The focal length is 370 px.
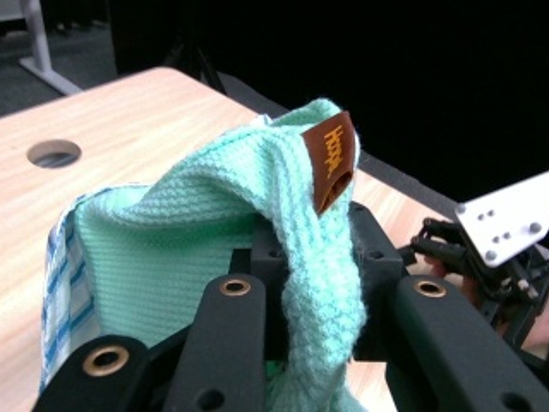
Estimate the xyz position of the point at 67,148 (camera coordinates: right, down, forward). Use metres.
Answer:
(-0.226, -0.063, 0.407)

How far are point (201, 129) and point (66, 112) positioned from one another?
0.159 metres

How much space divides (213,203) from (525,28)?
0.729m

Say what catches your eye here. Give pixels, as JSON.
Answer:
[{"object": "brown label", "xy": [333, 158]}, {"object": "cloth", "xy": [172, 249]}]

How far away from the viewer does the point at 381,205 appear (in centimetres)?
44.8

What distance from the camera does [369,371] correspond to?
0.962 feet

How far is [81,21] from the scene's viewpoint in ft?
6.893

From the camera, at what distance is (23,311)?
0.265 metres

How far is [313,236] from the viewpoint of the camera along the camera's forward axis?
0.083m

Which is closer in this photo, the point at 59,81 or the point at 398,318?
the point at 398,318

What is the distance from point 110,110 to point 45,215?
0.184 metres

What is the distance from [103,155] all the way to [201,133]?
12.2cm

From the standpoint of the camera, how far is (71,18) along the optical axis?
6.708 ft

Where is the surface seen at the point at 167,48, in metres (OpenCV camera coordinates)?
(-0.449, -0.657, 1.557)

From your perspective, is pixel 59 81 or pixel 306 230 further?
pixel 59 81

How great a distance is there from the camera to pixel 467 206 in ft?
0.878

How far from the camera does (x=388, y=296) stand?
0.258 ft

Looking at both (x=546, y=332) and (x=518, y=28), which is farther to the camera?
(x=518, y=28)
